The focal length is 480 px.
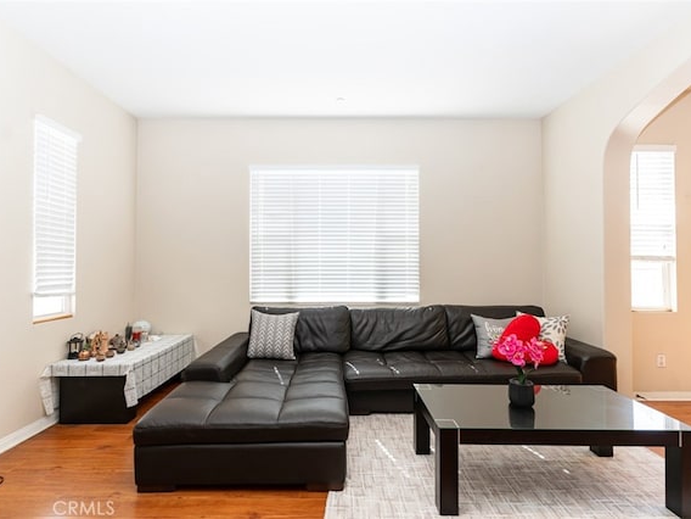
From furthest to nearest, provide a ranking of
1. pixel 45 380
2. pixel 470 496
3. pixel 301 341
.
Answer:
pixel 301 341 → pixel 45 380 → pixel 470 496

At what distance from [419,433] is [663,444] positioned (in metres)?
1.33

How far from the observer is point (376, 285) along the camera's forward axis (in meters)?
5.19

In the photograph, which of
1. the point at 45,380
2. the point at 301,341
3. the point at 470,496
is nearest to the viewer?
the point at 470,496

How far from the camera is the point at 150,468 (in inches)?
101

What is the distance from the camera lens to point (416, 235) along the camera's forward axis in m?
5.20

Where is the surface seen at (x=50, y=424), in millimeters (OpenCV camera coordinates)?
(-2288, 1279, 3672)

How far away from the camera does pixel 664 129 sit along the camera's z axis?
4586 millimetres

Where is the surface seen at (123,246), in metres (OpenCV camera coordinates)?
(-2.26, -0.13, 4.84)

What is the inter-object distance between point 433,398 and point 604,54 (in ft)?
9.54

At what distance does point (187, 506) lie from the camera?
245cm

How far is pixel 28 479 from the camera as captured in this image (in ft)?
9.04

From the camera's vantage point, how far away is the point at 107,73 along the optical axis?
3961mm

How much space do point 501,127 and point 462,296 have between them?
1879 mm

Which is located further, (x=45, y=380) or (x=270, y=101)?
(x=270, y=101)

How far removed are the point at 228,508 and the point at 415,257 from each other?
132 inches

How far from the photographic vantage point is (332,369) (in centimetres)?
383

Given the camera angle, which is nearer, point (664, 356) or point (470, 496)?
point (470, 496)

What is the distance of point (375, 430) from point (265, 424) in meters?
1.23

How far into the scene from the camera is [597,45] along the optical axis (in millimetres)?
3540

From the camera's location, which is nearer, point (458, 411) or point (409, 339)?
point (458, 411)

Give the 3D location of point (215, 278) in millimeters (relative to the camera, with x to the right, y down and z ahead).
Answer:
(-1392, 203, 5116)

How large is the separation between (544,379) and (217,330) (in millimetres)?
3231
